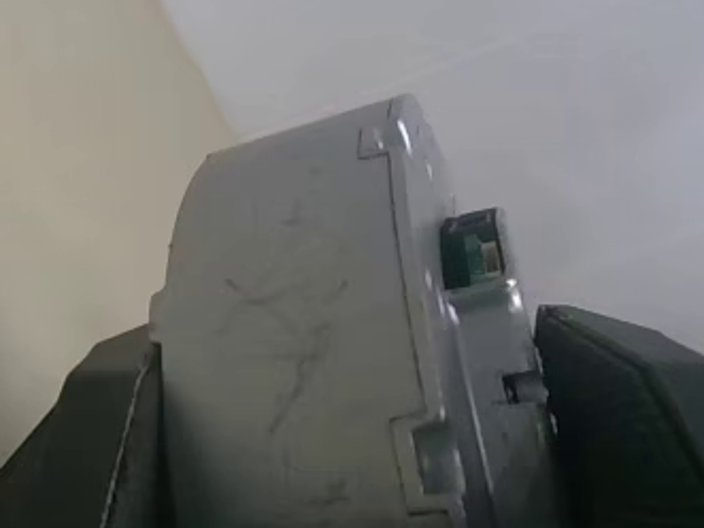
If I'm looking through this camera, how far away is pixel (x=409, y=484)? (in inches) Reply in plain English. I'd estimate 2.9in.
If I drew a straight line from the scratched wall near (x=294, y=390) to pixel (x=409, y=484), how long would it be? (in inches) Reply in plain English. My estimate is 0.5in.
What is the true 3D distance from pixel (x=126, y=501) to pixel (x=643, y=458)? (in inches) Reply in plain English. My estimate is 1.7in.
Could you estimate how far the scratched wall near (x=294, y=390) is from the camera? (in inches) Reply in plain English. Somewhere near 3.1in.
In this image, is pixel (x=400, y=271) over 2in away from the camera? yes
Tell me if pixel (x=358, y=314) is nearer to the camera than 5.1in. yes
